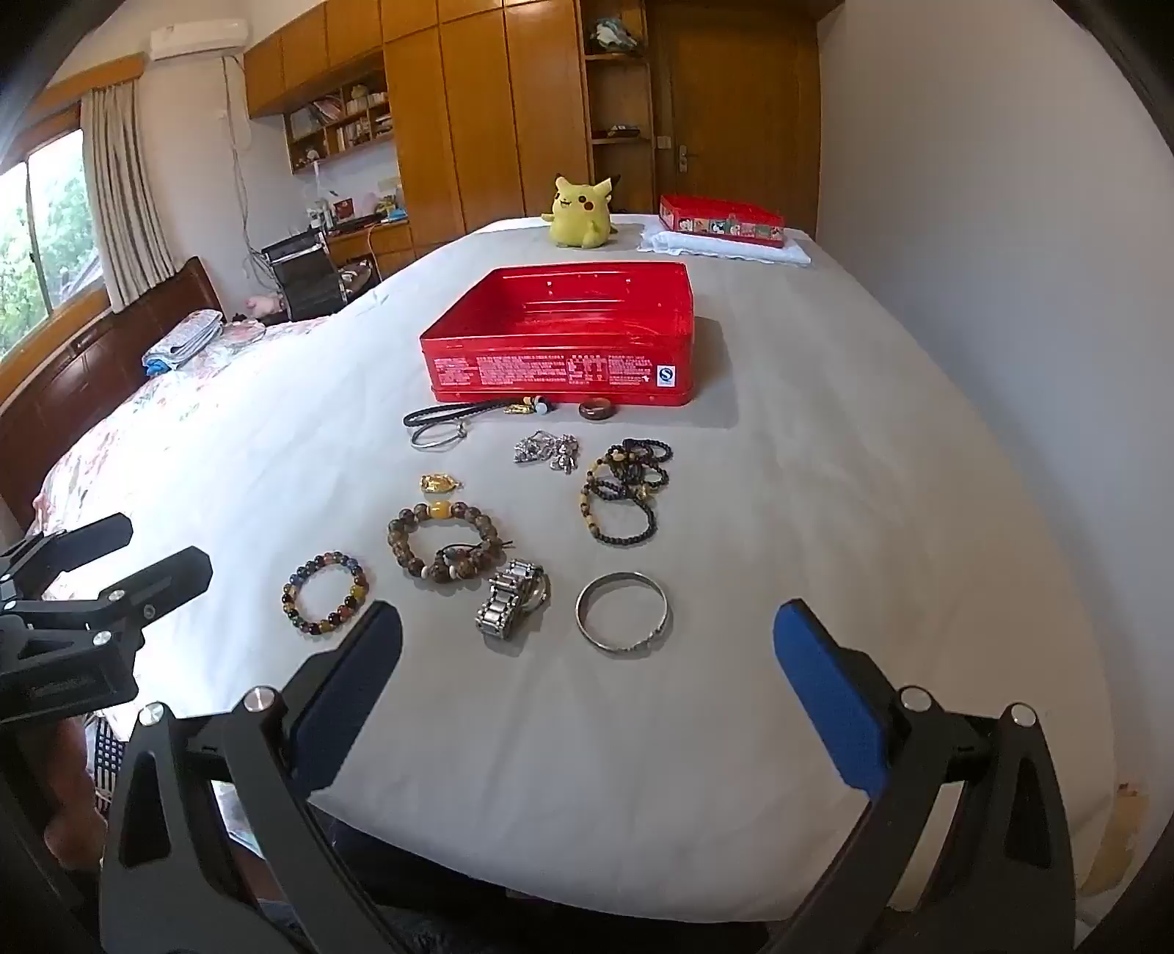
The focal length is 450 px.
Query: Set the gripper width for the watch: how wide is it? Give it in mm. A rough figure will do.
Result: 29
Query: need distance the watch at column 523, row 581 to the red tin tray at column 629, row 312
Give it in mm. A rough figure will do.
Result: 412
